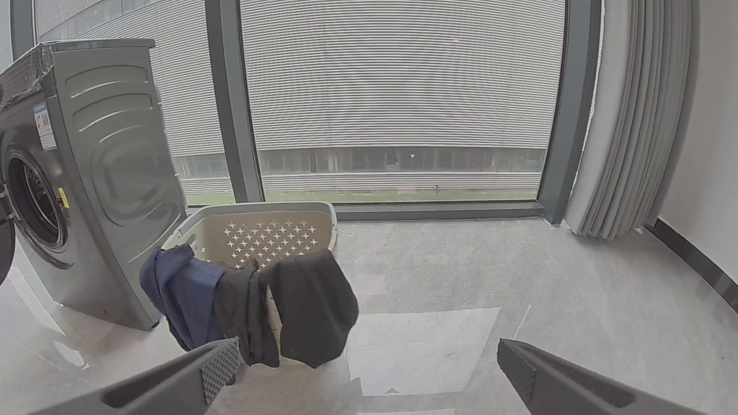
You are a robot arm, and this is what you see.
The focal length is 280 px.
Suppose I mirror this picture across its vertical axis. Would the washing machine at x=124, y=202 then appear on the left or right?
right
Before grasping, the arm should get the blue garment at x=177, y=281 into the image centre. Should the camera yaw right or left?
left
If the blue garment at x=177, y=281 were pushed to the left in the image, would it end up nearer the photo's centre?
no
If a grasp were aimed at the exact centre of this view, on which side of the gripper would the washing machine at x=124, y=202 be, right or left?
left
